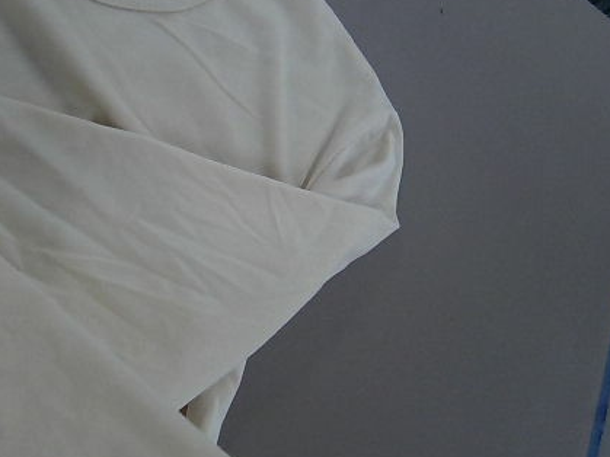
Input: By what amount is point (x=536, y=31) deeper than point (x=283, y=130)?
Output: 11.0 centimetres
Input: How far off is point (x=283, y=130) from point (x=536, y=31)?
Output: 21.4 centimetres
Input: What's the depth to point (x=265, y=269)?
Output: 32.3 centimetres
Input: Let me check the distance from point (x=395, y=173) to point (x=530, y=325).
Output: 13.8 centimetres
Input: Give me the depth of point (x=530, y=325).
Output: 44.0 centimetres
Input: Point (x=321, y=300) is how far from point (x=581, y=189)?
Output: 22.3 centimetres
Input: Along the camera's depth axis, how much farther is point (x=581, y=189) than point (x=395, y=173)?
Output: 8.4 centimetres
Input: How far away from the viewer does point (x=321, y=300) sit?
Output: 36.2 centimetres
